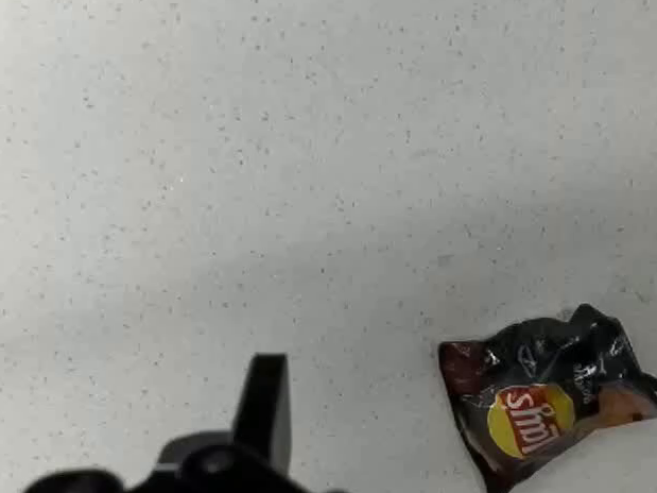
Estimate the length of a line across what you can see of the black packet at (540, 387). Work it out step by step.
True span ≈ 13.4 cm
Endpoints: (457, 428), (629, 345)
Apparent span = √((629 - 457)² + (428 - 345)²) = 191 px
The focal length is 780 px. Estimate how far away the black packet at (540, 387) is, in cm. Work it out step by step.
Distance from the camera = focal length × true span / apparent span = 780 × 13.4 / 191 = 54.7 cm
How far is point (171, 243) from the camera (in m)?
0.471
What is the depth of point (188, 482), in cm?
11.1
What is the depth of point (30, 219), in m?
0.452
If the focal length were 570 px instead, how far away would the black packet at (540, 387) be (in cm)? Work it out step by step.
Distance from the camera = focal length × true span / apparent span = 570 × 13.4 / 191 = 40.0 cm
